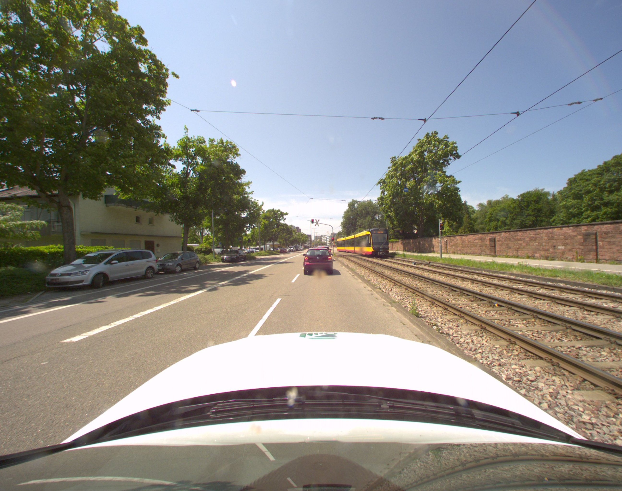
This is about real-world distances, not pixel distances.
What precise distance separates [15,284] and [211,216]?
19145 millimetres

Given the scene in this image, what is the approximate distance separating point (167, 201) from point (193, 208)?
2.49m

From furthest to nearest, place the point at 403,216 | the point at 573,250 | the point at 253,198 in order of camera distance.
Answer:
1. the point at 253,198
2. the point at 403,216
3. the point at 573,250

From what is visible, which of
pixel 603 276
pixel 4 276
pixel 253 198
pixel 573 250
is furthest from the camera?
pixel 253 198

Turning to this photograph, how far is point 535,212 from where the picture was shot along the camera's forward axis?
215 ft

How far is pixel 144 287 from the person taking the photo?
32.7ft

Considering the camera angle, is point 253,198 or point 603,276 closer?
point 603,276

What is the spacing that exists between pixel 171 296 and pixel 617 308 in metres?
11.6

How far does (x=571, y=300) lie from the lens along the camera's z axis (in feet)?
18.7

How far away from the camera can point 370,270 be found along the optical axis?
575 inches

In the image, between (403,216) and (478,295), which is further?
(403,216)

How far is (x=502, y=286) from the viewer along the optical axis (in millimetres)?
7866

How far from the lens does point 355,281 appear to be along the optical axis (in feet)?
32.4

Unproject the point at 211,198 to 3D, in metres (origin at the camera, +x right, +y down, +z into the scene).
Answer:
(-10.05, -4.34, 22.48)

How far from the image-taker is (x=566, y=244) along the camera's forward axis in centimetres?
1363

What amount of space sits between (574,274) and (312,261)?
33.5 ft

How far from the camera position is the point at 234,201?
2513 cm

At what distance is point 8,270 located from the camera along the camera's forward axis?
1001 cm

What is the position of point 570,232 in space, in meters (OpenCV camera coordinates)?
(14.67, -0.66, 13.41)

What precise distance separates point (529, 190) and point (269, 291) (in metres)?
90.8

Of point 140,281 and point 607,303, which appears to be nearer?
point 607,303

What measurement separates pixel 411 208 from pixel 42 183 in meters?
32.3

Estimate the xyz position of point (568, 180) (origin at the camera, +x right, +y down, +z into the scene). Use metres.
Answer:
(52.36, -12.99, 48.23)
